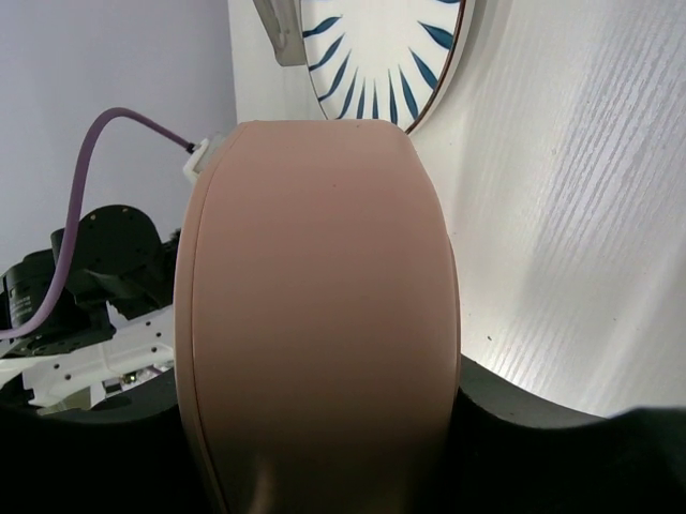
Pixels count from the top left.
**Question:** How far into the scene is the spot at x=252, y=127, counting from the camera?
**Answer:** In camera coordinates, the spot at x=252, y=127 has a depth of 0.098 metres.

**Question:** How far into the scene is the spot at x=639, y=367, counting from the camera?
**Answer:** In camera coordinates, the spot at x=639, y=367 has a depth of 0.180 metres.

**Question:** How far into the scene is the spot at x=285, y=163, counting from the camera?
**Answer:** In camera coordinates, the spot at x=285, y=163 has a depth of 0.086 metres.

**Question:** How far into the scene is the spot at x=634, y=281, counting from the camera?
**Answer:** In camera coordinates, the spot at x=634, y=281 has a depth of 0.175 metres.

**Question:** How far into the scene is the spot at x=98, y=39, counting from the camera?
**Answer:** In camera coordinates, the spot at x=98, y=39 has a depth of 0.598 metres.

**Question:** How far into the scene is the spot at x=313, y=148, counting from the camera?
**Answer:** In camera coordinates, the spot at x=313, y=148 has a depth of 0.090 metres.

